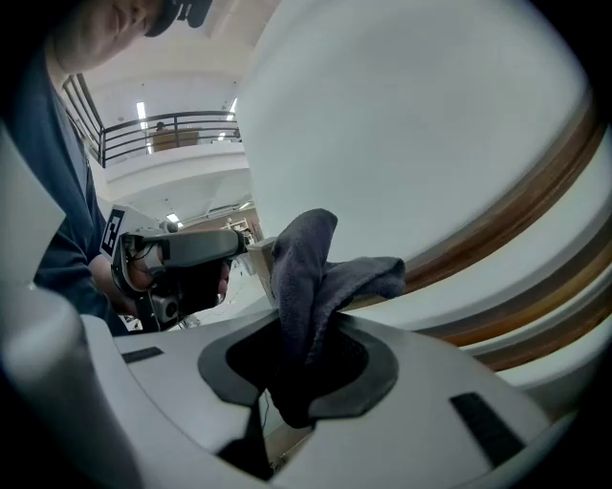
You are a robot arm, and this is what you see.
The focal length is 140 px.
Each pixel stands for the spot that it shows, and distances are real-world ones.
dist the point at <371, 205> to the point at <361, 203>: 2.8 cm
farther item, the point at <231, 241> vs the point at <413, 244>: The point at <413, 244>
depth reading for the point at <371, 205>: 36.5 cm
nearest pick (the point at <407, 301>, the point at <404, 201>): The point at <404, 201>
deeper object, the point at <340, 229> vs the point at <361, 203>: The point at <340, 229>
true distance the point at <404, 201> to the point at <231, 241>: 36.6 cm
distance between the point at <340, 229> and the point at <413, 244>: 21.9 cm
